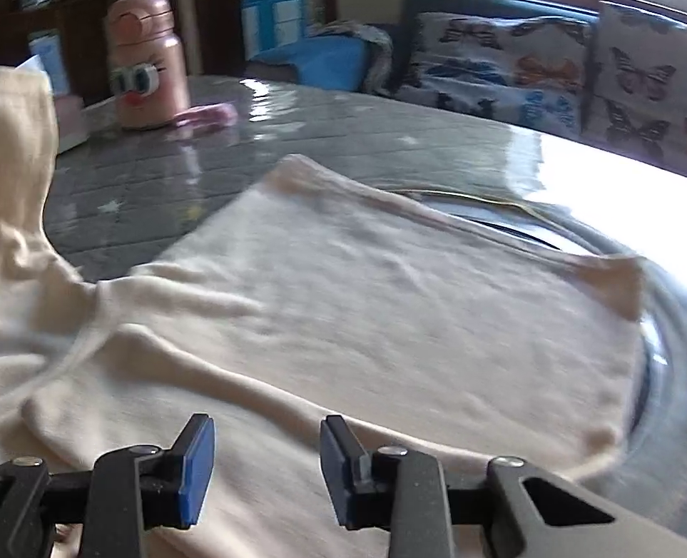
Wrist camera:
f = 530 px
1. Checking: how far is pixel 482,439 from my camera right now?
Roughly 8.5 inches
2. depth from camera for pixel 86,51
Roughly 99.7 inches
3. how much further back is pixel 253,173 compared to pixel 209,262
Roughly 4.6 inches
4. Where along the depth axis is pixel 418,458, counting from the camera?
Roughly 3.7 inches
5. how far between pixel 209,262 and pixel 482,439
Roughly 7.6 inches
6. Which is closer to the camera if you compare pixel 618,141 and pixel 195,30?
Pixel 618,141
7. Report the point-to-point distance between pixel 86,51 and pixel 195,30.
Roughly 26.5 inches
